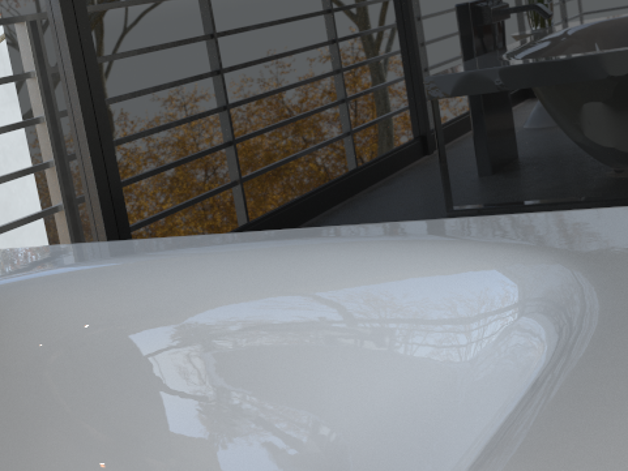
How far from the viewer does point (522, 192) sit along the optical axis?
285 cm

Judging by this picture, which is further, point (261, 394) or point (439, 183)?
point (439, 183)

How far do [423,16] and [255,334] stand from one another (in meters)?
1.43

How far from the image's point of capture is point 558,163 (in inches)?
110

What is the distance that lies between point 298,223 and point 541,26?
0.82 meters

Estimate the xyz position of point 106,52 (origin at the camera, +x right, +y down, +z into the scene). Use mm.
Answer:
(-590, -521, 3260)

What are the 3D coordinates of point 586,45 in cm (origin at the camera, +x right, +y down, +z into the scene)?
(62, -43, 270)

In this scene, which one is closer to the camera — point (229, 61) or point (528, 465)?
point (528, 465)

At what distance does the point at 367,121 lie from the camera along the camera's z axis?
2977 mm

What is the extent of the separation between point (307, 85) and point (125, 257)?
134cm

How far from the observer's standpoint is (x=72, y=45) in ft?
10.7

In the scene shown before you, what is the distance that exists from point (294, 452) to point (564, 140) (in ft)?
4.69

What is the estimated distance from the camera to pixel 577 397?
0.93 meters

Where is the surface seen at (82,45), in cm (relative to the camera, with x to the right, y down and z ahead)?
(-66, -55, 329)

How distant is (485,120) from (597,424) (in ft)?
6.67

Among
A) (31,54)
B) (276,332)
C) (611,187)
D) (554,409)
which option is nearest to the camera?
(554,409)

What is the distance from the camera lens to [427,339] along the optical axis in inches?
57.6

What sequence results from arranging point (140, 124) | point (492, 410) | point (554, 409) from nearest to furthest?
1. point (554, 409)
2. point (492, 410)
3. point (140, 124)

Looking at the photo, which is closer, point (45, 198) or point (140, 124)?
point (140, 124)

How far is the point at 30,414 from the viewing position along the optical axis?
1.67 m

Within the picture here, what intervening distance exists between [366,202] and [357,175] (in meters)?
0.08

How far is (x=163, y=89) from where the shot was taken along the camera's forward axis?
3.21m

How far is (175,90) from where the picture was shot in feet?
10.5
